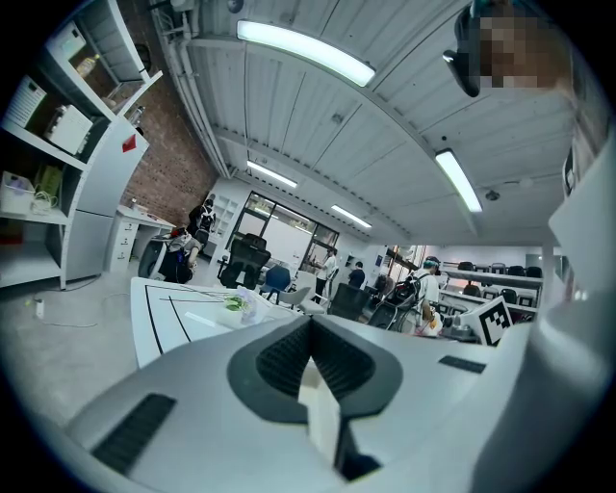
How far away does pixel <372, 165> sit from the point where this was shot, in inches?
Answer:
81.8in
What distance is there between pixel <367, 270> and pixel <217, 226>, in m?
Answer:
4.690m
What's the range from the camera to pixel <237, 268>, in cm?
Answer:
171.9cm
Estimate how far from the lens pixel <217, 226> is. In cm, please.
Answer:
353.7cm
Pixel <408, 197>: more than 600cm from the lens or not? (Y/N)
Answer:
N
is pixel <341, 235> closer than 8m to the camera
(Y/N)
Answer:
Y
